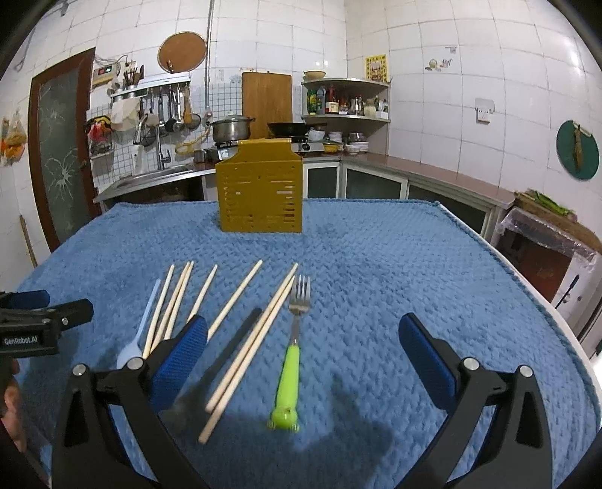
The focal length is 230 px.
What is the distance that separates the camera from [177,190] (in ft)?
3.635

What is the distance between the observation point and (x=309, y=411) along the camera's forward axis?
5.71 inches

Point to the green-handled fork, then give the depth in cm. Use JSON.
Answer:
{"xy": [288, 384], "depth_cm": 15.9}

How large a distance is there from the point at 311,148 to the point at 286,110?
22.69 inches

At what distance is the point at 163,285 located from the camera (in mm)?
272

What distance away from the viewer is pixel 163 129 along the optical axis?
1.189m

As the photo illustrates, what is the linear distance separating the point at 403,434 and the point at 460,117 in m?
1.731

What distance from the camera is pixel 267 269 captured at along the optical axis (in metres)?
0.314

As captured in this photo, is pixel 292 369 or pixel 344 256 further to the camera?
pixel 344 256

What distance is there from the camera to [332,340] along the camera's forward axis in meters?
0.210

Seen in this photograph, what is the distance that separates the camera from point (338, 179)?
1545 mm

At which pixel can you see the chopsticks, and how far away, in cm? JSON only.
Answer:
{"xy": [258, 340], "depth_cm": 20.4}

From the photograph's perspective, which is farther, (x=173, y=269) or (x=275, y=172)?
(x=275, y=172)

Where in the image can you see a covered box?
(546, 233)

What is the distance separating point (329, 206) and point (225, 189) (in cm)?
25.6

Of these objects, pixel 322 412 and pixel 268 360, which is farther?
pixel 268 360

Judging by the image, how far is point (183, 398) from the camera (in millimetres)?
143

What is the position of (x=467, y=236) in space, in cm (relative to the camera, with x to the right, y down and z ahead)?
(36.7, -2.4, 41.8)

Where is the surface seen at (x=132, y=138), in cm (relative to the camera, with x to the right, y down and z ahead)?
(-118.0, -76.2, 116.0)

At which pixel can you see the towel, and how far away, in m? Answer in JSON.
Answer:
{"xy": [414, 263], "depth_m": 0.327}

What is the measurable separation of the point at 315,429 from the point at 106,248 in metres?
0.488
